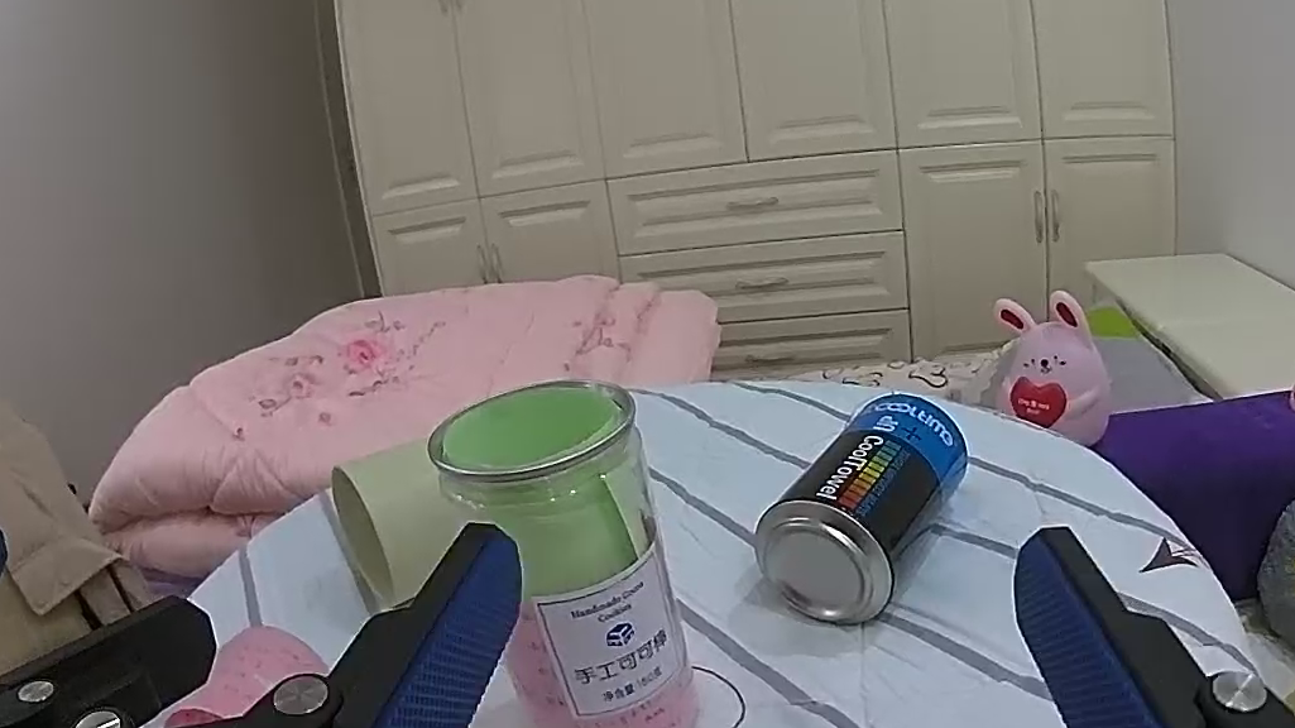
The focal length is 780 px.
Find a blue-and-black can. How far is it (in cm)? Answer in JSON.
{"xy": [830, 539], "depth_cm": 30.6}
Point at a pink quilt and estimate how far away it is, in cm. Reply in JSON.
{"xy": [248, 441], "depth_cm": 92.9}
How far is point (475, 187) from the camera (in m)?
2.13
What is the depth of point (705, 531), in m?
0.41
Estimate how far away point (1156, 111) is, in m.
1.90
